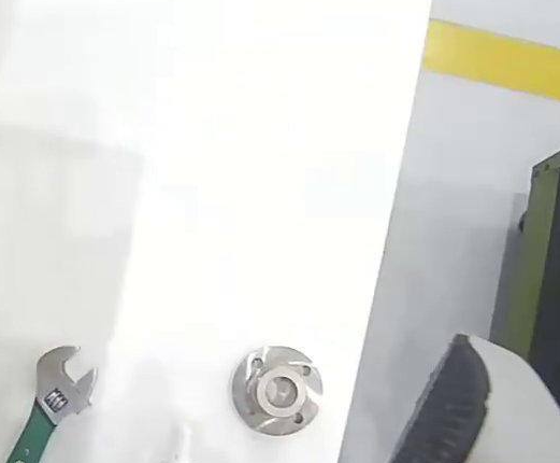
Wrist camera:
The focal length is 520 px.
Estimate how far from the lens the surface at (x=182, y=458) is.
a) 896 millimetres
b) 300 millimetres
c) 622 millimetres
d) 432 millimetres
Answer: b
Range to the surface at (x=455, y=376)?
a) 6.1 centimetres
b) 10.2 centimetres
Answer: b
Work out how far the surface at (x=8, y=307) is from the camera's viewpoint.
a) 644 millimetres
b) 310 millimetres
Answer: b
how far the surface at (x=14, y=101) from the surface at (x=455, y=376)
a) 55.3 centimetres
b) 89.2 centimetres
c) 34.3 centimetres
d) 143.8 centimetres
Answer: c
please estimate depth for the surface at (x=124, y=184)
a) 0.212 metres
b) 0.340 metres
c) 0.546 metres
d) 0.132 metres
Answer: b
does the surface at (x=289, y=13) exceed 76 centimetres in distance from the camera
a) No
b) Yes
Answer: a
